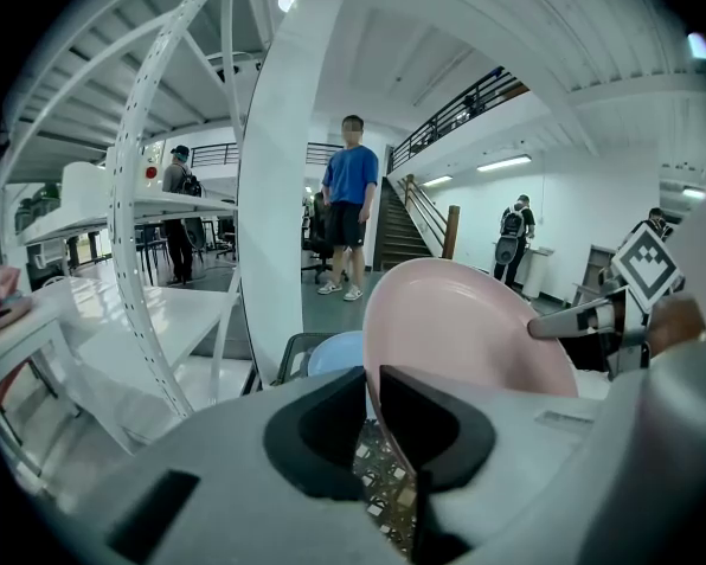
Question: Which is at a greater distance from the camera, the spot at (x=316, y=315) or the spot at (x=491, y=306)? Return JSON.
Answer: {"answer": "spot at (x=316, y=315)"}

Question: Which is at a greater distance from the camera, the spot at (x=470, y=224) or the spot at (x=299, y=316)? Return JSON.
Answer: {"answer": "spot at (x=470, y=224)"}

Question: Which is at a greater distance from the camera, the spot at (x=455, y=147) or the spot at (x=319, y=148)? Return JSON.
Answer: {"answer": "spot at (x=319, y=148)"}

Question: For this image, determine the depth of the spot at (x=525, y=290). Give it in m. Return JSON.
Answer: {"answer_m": 2.00}

